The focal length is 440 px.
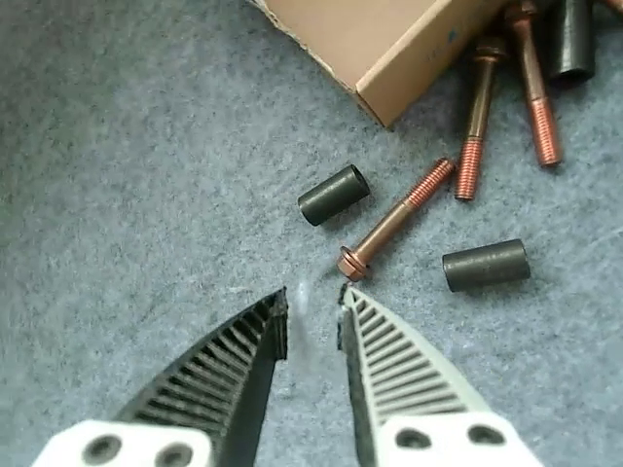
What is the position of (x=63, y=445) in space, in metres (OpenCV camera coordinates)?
(-0.040, 0.034, 0.071)

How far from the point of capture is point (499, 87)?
0.680ft

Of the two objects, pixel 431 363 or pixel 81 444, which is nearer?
pixel 81 444

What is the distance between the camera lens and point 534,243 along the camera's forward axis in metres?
0.197

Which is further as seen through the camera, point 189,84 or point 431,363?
point 189,84

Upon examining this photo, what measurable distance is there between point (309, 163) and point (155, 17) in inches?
6.18

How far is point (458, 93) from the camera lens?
0.214 meters

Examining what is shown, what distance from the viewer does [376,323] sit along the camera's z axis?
11.1 centimetres

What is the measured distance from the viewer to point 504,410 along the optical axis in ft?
0.652

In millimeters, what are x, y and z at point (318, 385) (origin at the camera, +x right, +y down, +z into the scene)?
(4, 81, 233)

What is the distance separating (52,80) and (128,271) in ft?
0.542

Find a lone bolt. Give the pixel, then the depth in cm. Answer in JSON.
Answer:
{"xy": [394, 219], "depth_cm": 21.3}

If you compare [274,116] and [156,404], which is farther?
[274,116]

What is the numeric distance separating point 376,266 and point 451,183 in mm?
55

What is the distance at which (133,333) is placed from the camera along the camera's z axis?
0.935 ft

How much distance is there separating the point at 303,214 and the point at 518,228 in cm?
10.2

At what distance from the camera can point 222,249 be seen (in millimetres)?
262

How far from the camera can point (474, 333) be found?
0.674ft
